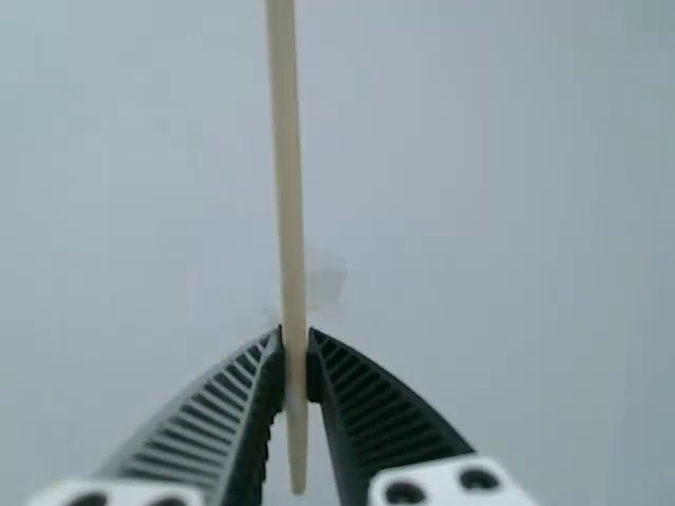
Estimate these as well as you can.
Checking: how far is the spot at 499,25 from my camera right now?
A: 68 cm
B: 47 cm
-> B
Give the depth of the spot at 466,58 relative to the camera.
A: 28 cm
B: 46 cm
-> B
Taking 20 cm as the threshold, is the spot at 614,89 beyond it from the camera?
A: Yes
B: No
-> A
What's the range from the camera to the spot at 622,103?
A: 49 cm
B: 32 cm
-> A
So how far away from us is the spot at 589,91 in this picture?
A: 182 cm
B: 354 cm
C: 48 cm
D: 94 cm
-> C
